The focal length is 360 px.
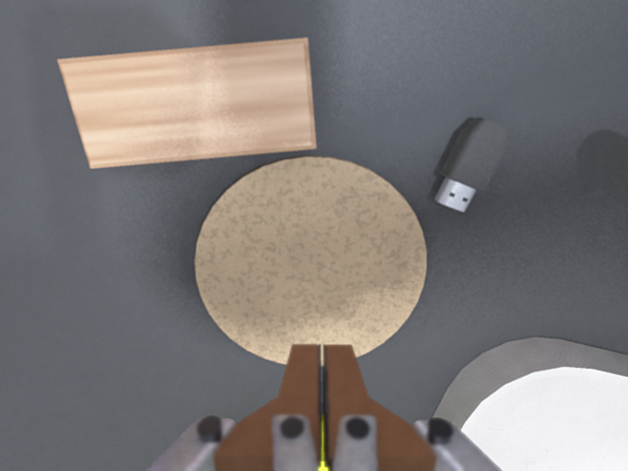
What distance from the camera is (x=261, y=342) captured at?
15.0 cm

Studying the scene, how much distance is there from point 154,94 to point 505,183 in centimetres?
12.3

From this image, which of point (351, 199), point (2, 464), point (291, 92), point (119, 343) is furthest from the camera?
point (2, 464)

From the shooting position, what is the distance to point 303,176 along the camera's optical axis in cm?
12.6

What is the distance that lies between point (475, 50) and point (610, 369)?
0.451ft

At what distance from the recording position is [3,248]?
0.136m

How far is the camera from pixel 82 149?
0.124 metres

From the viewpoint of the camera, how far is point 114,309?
14.7cm

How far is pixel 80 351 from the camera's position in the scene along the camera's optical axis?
15.3 cm

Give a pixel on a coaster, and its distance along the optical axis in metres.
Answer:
(310, 257), 0.137 metres

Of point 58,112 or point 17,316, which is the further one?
point 17,316

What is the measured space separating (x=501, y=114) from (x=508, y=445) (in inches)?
6.27

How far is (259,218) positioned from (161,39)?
6.5 cm

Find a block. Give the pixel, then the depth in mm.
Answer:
(192, 102), 105 mm

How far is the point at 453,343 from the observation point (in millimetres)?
159

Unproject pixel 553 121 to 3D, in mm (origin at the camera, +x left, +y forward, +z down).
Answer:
(-85, 126, -40)

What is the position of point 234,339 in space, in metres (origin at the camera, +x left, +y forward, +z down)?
(0.033, 0.149, 0.043)

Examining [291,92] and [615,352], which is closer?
[291,92]

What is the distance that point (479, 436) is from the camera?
0.175 meters
